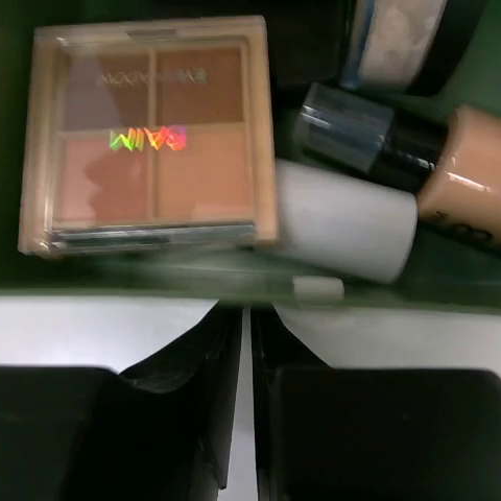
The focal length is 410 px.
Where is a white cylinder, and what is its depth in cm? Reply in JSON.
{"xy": [347, 224], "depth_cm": 11.7}
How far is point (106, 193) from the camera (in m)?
0.111
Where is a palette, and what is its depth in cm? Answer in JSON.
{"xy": [149, 151], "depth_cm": 11.3}
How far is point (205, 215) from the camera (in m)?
0.110
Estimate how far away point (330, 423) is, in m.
0.031
